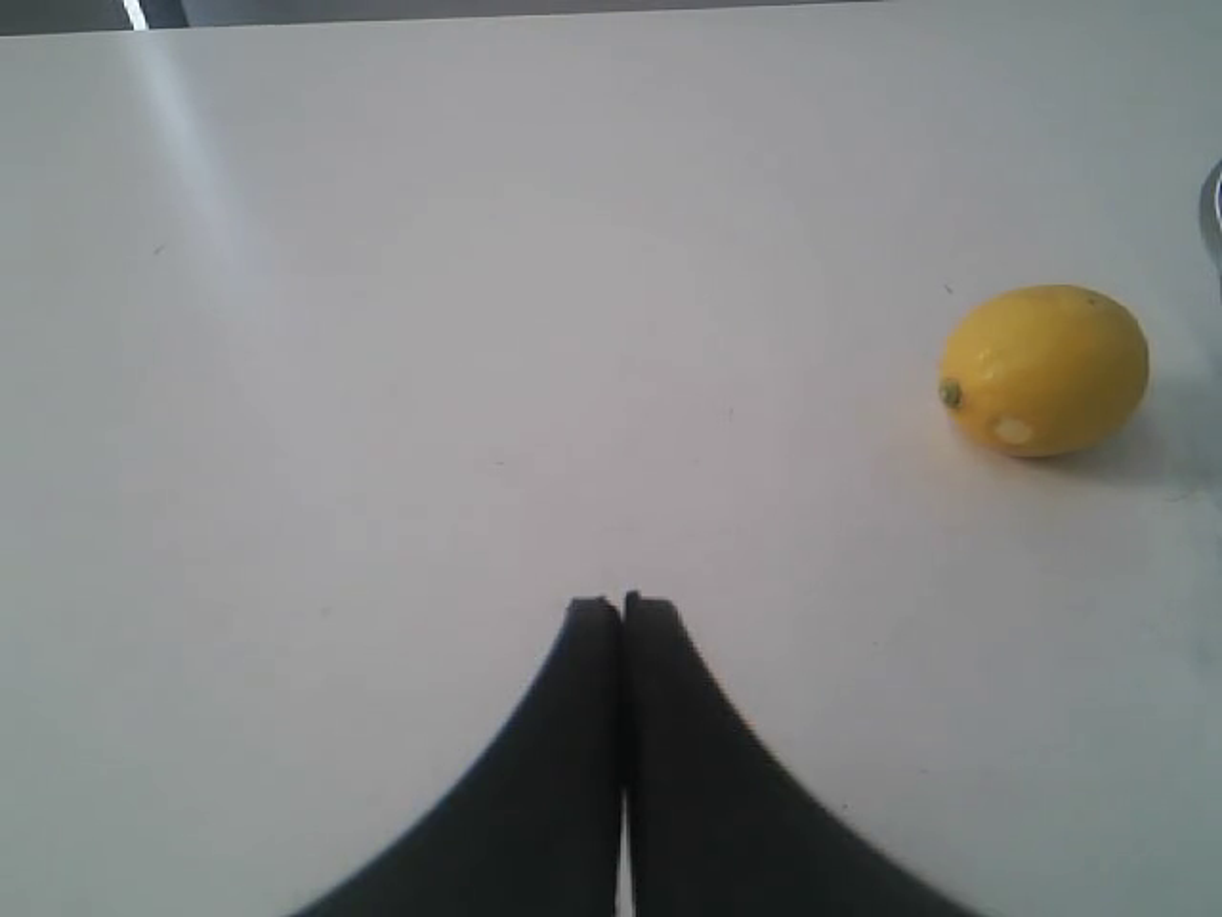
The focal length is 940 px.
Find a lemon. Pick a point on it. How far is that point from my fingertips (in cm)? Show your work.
Where the fingertips would meet: at (621, 666), depth ≈ 12.0 cm
Lemon: at (1041, 369), depth ≈ 28.6 cm
Forward = object depth - fingertip depth = 28.6 - 12.0 = 16.6 cm
Right of the fingertips ≈ 12.9 cm
Down from the fingertips ≈ -4.6 cm
Distance = √(forward² + right² + down²) = √(16.6² + 12.9² + (-4.6)²) = 21.5 cm
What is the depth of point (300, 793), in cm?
24.2
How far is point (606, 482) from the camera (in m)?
0.32
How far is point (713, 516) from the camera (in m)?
0.30
